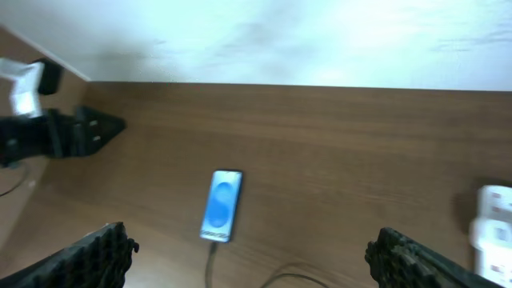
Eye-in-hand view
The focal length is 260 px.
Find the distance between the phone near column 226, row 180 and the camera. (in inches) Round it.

24 inches

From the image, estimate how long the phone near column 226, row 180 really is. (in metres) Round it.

0.16 metres

